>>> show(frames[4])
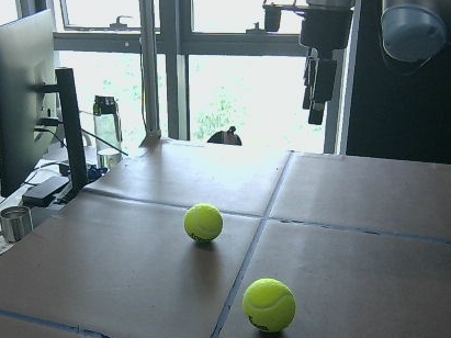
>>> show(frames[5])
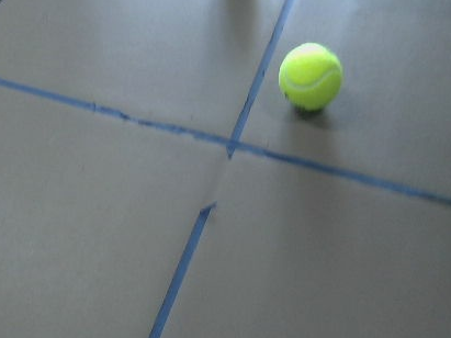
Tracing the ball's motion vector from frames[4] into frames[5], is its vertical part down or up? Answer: up
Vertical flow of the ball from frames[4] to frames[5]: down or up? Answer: up
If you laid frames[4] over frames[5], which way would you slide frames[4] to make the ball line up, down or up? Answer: up
